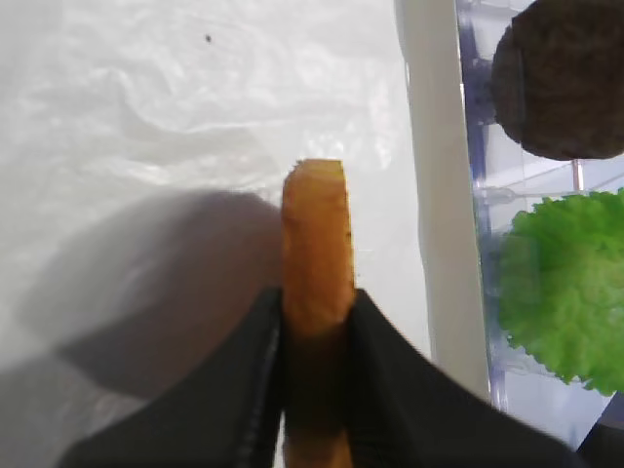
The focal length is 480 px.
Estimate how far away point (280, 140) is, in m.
0.182
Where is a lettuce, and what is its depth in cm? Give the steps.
Pixel: (562, 251)
Opposite edges: (561, 200), (561, 378)
Size in the image = 378 - 200 = 178 px
Actual size ~ 10.2 cm
Depth = focal length * actual size / size in the image = 480 * 10.2 / 178 = 27.5 cm
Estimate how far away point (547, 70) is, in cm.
24.8
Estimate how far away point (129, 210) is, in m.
0.144
